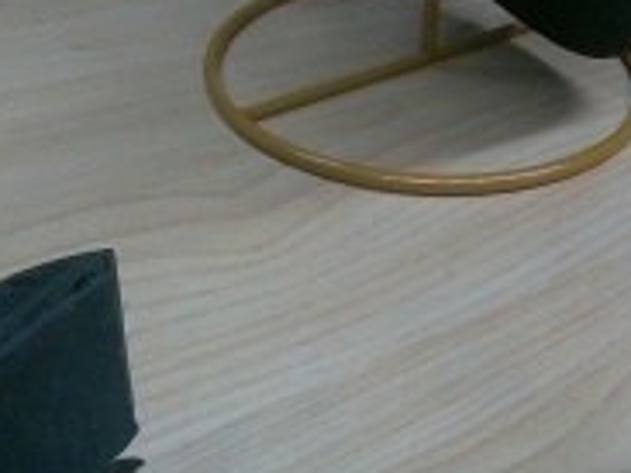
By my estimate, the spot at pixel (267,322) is 0.183 m from the camera.
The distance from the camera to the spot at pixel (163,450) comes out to 0.157 m.
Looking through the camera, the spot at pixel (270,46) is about 0.292 m away.
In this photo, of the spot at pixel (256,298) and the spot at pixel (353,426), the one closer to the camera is the spot at pixel (353,426).
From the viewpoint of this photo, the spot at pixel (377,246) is 0.202 m away.
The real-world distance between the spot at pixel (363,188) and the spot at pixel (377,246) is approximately 0.026 m.
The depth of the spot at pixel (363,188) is 0.222 m.
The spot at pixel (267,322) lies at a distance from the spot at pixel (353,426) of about 0.037 m.
